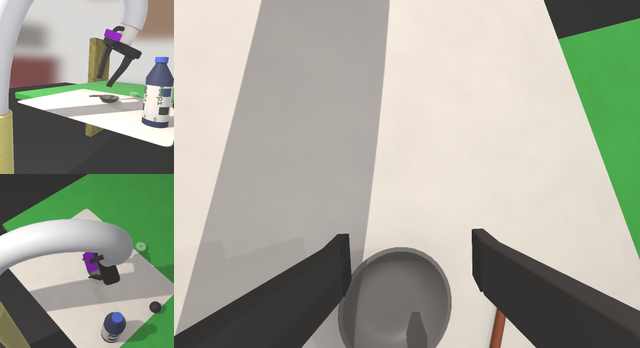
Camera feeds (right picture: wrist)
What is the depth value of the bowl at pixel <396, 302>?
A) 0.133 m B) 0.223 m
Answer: B
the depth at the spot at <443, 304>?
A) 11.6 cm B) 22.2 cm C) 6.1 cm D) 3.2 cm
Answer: B
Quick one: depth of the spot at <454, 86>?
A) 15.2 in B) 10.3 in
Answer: B
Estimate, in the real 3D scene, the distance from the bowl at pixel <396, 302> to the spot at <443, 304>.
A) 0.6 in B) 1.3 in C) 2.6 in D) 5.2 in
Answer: B
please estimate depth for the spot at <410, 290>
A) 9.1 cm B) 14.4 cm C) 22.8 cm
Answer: C
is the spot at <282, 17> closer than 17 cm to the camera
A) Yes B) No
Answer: B
